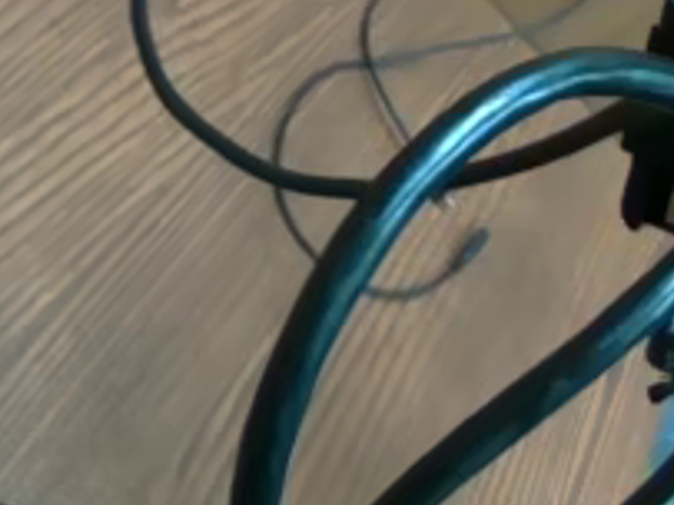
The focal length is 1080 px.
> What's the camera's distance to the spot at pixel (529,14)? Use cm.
83.1
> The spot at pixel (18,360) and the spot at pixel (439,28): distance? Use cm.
42.4
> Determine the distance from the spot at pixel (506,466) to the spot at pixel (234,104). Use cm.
26.6
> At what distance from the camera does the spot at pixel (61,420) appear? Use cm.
48.5
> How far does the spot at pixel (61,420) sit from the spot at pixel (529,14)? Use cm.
50.9
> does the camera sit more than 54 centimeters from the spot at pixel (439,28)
Yes.
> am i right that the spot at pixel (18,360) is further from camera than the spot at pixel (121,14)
No.
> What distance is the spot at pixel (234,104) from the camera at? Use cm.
63.0
